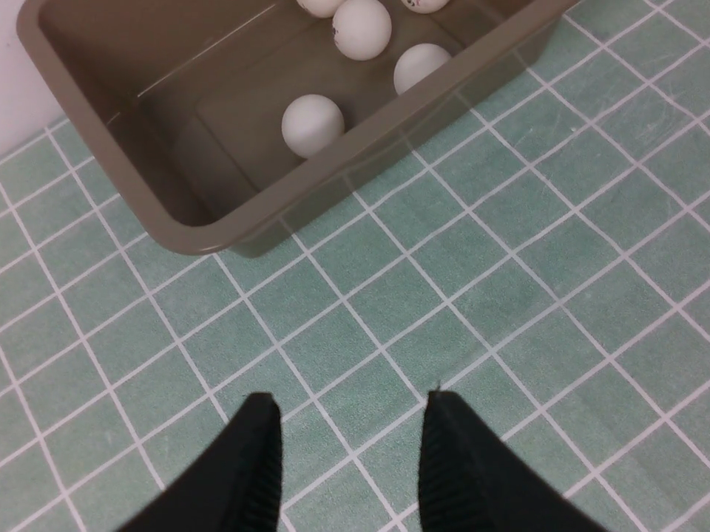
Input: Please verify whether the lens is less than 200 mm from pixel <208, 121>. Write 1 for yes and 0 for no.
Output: 0
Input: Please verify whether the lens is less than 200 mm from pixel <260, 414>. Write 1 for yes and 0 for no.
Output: 1
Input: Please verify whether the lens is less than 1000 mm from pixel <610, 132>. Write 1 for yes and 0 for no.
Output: 1
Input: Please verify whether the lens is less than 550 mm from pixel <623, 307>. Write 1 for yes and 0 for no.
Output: 1
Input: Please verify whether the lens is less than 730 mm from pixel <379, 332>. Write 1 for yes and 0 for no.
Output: 1
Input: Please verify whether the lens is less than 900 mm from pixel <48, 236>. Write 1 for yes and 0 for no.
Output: 1
